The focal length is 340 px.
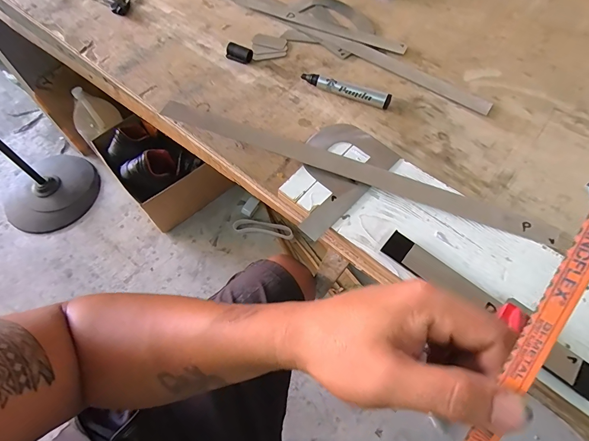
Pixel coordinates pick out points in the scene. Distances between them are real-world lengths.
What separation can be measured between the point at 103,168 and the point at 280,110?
3.654 ft

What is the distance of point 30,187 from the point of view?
1172 mm

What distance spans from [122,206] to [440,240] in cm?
115.9

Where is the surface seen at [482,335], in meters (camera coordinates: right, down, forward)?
(0.100, 0.061, 0.187)

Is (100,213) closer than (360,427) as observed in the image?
No

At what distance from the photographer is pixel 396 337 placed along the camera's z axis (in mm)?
188

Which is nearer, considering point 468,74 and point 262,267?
point 468,74

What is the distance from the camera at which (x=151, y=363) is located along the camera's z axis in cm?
25.8

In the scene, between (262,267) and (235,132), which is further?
(262,267)

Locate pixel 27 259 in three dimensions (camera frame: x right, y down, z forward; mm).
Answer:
(-925, 135, 1115)

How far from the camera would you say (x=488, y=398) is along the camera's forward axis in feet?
0.536

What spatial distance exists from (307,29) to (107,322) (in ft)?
1.504

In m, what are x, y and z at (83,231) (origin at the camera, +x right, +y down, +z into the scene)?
(-0.760, 0.040, 1.171)

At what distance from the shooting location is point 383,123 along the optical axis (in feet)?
1.408

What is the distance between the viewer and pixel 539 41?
1.677 feet

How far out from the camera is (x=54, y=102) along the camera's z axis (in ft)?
3.486

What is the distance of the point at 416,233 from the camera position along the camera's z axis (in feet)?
1.103

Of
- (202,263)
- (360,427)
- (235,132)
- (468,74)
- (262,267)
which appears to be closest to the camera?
(235,132)

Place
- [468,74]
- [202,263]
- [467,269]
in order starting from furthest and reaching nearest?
[202,263]
[468,74]
[467,269]

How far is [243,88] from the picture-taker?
1.458ft

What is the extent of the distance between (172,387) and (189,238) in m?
0.914

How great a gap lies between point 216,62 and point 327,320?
0.401 meters
